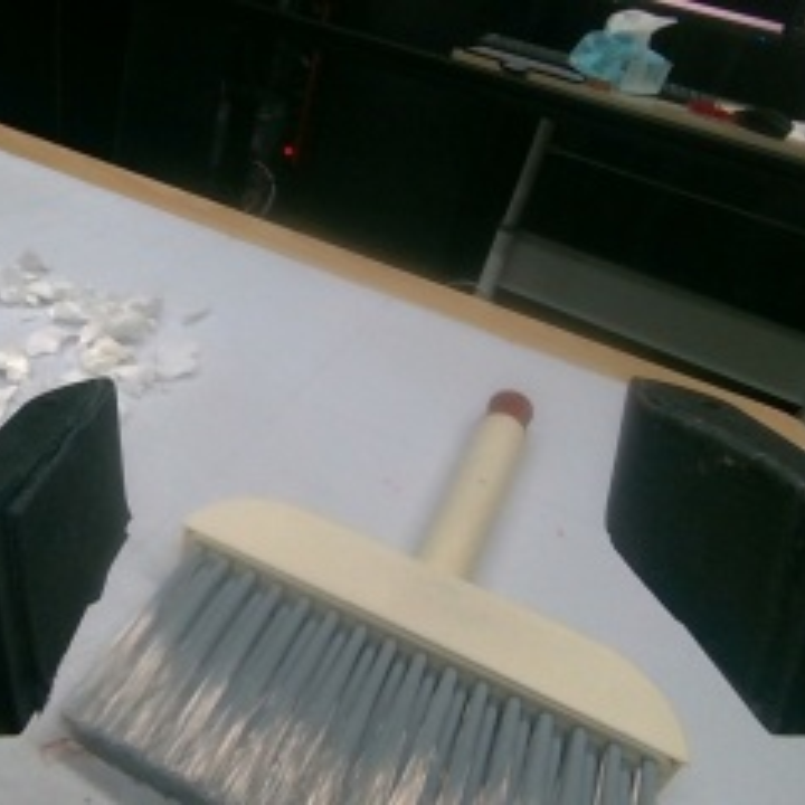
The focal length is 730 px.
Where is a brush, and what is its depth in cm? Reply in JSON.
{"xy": [407, 645], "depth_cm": 23.1}
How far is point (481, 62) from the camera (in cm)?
113.8
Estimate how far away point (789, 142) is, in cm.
104.2
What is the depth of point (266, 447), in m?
0.32
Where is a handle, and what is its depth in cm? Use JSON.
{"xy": [474, 481], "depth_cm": 31.1}
